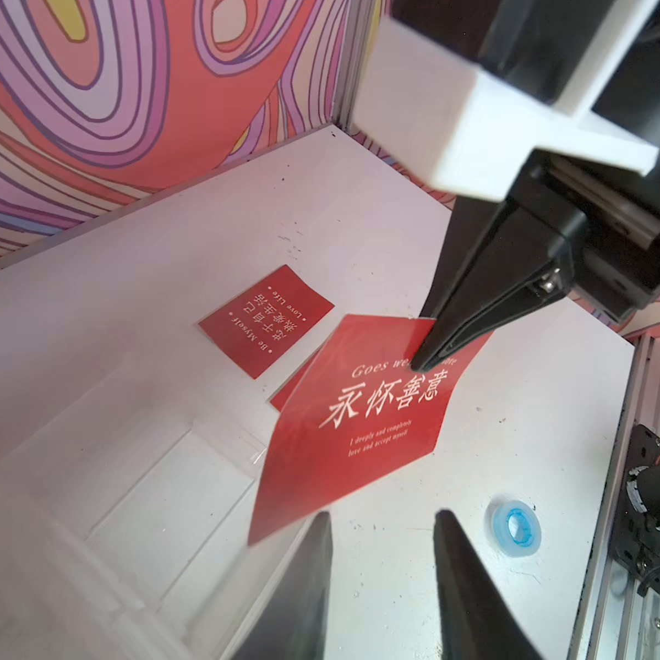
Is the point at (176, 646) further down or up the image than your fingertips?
Down
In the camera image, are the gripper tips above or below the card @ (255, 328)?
Below
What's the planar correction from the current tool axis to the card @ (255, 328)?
Left: 0.160 metres, down: 0.125 metres
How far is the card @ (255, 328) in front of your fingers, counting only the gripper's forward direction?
0.347 metres
